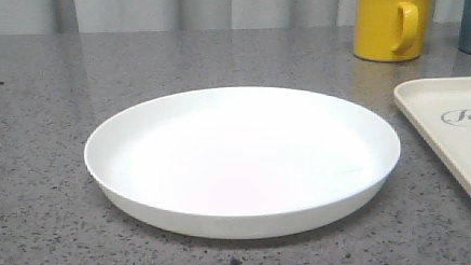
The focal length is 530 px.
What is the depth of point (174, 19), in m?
0.694
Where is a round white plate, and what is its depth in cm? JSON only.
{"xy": [241, 158], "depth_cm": 34.1}
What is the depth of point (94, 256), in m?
0.251
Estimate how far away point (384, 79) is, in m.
0.486
